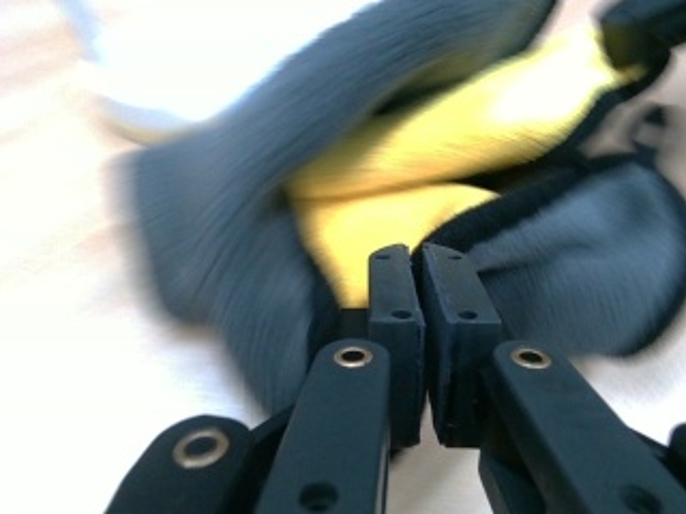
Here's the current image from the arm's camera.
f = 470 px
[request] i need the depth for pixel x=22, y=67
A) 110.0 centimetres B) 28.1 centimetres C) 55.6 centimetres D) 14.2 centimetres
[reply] B
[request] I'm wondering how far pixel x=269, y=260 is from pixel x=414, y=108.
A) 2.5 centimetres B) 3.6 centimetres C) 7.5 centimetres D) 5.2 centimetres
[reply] C
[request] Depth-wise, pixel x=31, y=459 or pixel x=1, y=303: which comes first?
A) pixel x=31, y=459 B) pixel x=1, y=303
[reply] A
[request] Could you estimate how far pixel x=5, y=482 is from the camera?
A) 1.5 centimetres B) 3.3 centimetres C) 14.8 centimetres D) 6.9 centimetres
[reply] C
